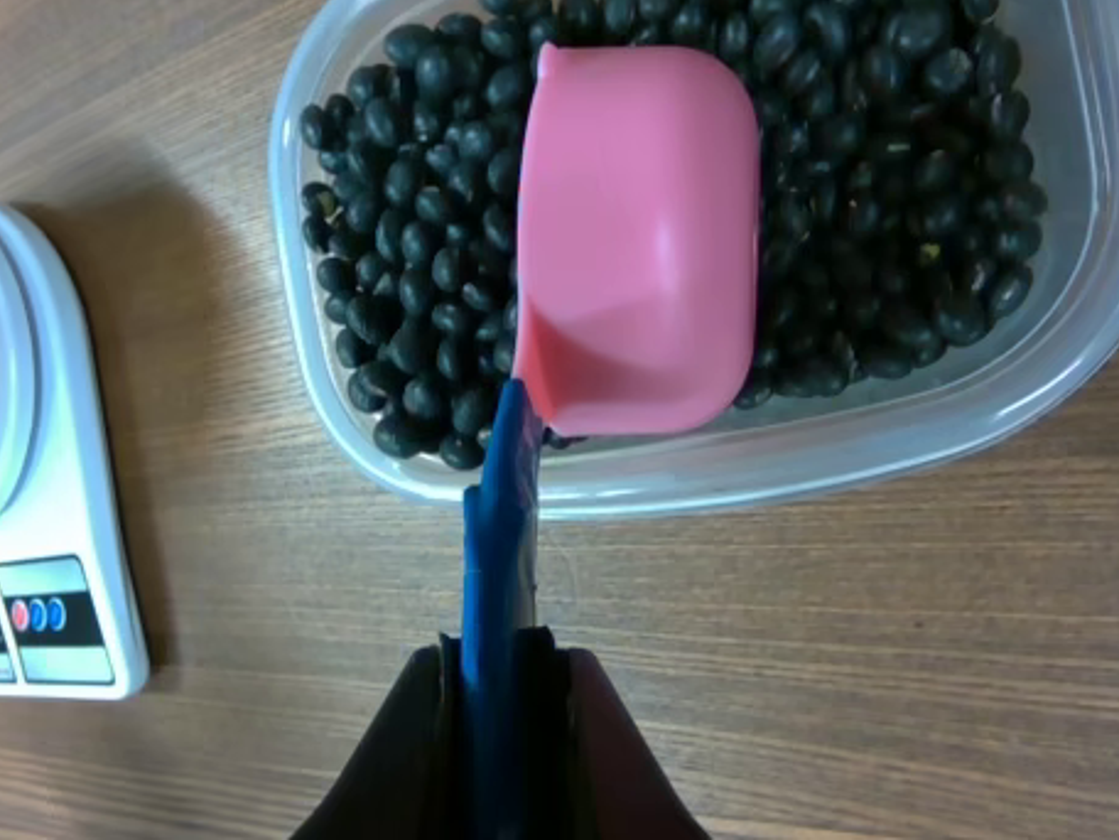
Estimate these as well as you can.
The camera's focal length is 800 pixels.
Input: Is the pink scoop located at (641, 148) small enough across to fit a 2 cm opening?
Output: no
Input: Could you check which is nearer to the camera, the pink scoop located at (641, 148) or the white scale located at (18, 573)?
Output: the pink scoop
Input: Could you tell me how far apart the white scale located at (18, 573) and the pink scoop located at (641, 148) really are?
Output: 32.7 cm
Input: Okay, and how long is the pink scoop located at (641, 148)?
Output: 6.4 cm
